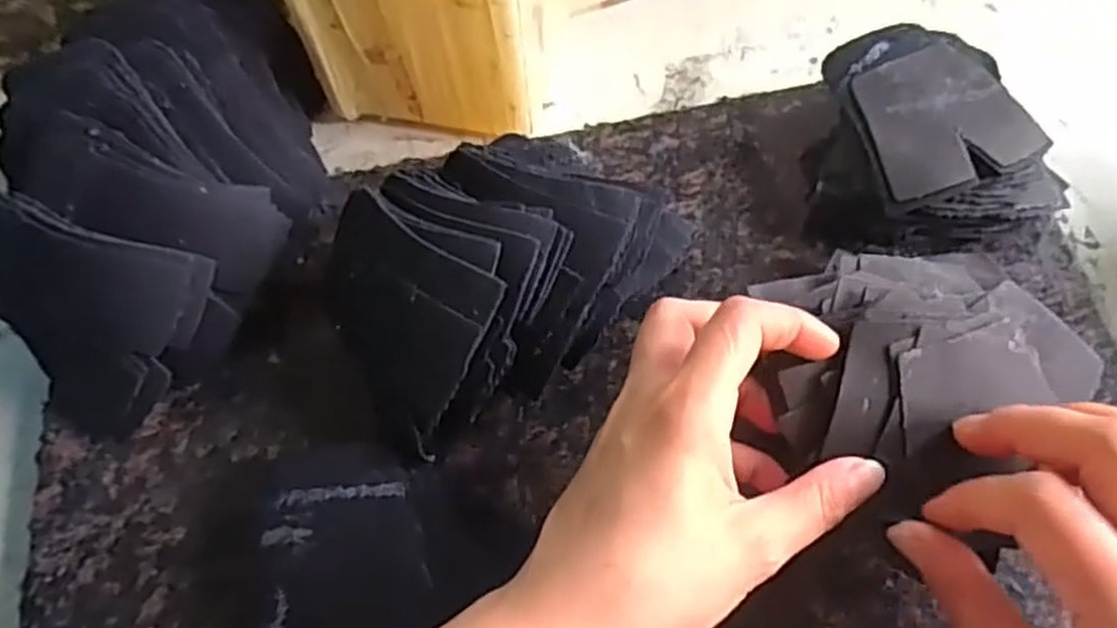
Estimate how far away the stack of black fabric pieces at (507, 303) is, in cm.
35.3
